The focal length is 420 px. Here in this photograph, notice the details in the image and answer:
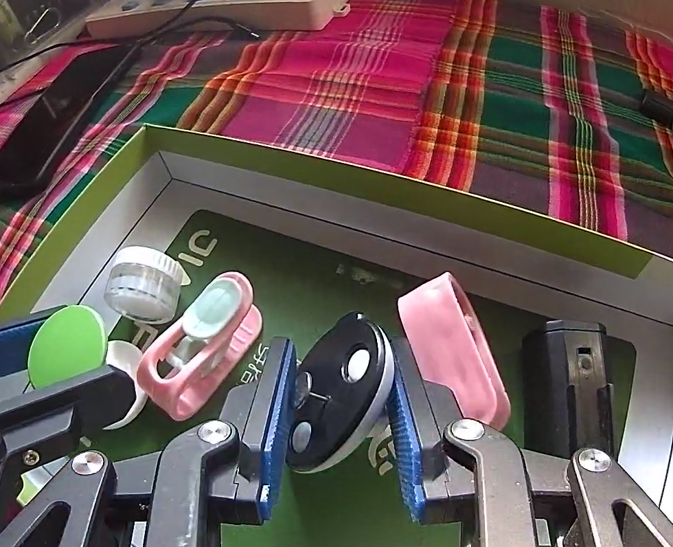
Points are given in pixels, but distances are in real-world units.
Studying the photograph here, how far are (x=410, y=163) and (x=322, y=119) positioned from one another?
0.06 meters

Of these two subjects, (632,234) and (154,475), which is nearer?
(154,475)

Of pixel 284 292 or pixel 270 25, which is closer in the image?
pixel 284 292

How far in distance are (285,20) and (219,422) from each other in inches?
10.89

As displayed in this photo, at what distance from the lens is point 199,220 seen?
0.574 feet

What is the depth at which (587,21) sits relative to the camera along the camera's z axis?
10.09 inches

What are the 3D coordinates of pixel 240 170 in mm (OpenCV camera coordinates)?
(-39, -41, 163)

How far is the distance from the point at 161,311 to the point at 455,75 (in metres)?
0.20

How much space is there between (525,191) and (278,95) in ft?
0.47

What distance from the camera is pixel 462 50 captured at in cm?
23.6

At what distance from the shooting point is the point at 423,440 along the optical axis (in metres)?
0.08

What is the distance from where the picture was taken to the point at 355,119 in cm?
20.4

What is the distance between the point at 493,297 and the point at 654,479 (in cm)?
9.2

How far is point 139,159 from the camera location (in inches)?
6.59

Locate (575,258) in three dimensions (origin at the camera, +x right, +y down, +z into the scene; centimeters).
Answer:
(7.7, -0.4, 12.2)

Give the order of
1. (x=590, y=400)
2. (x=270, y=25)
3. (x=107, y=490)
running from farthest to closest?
(x=270, y=25) → (x=590, y=400) → (x=107, y=490)

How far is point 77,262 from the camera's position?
153 millimetres

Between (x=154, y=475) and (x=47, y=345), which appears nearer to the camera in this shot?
(x=154, y=475)

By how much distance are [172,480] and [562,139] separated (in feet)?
0.70

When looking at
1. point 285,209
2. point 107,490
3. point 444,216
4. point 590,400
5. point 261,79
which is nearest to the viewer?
point 107,490

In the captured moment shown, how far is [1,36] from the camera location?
323 millimetres

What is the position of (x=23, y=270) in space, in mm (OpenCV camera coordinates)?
(-118, 1, 127)

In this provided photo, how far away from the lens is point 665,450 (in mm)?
104
